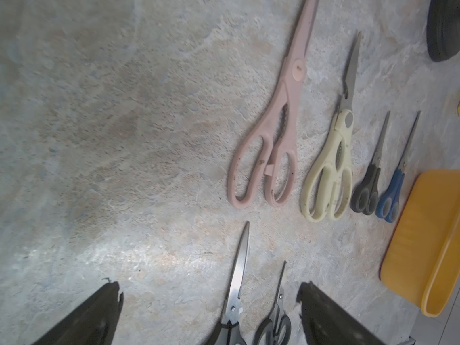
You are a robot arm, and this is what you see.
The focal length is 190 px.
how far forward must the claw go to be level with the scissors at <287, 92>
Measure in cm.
Something like 12.0 centimeters.
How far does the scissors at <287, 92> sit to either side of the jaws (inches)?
2.6 inches right, approximately.
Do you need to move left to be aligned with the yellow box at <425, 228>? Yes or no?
no
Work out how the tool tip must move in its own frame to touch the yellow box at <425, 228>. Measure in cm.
Shift 35.7 centimeters right, 12.1 centimeters down and 19.0 centimeters forward.
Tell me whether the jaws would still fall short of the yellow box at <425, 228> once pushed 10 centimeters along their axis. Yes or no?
yes
